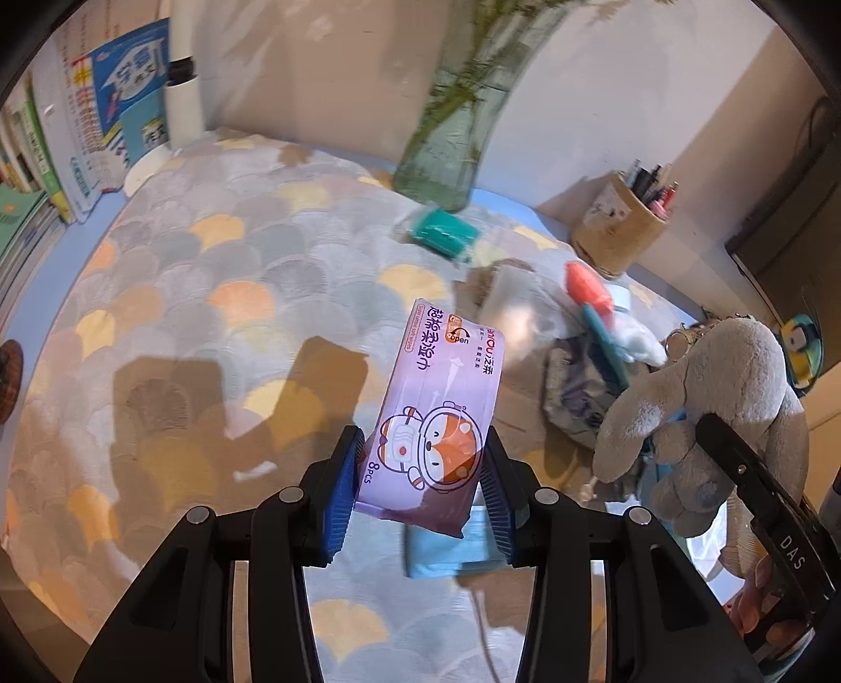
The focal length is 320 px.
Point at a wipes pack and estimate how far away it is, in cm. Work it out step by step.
Pixel: (436, 414)
Opposite edges: (382, 402), (487, 436)
Apparent size = sqrt((487 - 382)^2 + (436 - 402)^2) = 110 px
Physical size: about 4.0 cm
Depth = focal length * physical size / apparent size = 320 * 4.0 / 110 = 11.6 cm
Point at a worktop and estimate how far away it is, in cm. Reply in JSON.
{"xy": [173, 273], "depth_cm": 21.3}
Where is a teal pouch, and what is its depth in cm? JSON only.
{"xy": [442, 234], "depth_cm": 28.1}
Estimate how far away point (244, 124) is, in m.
0.304
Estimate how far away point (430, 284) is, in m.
0.279
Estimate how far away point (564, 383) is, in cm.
24.2
